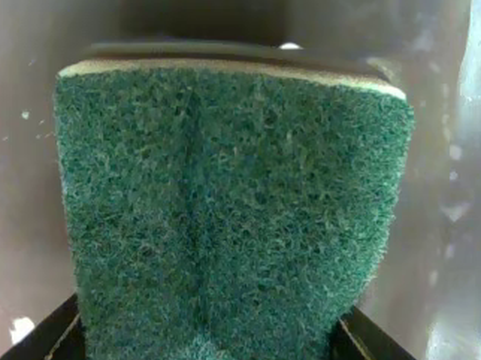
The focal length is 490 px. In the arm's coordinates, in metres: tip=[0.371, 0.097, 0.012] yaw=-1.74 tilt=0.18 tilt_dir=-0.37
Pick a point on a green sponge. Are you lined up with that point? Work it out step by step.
Green sponge: at (232, 159)
Going straight down, the gripper lands at: (205, 313)
Offset right in the image: about 0.003 m
Offset up in the image: about 0.035 m
Image right, in the arm's axes = (cos(yaw), sin(yaw)) = (cos(-1.74), sin(-1.74)) = (-0.168, -0.986)
Image up, in the arm's axes = (-sin(yaw), cos(yaw)) = (0.986, -0.168)
Move = offset right * image right + offset up * image up = 0.003 * (-0.168, -0.986) + 0.035 * (0.986, -0.168) = (0.034, -0.009) m
New position = tip + move = (0.371, 0.097) + (0.034, -0.009) = (0.405, 0.088) m
Distance to move = sqrt(0.034^2 + (-0.009)^2) = 0.035 m
Lined up (within 0.02 m)? 0.035 >= 0.02, so no
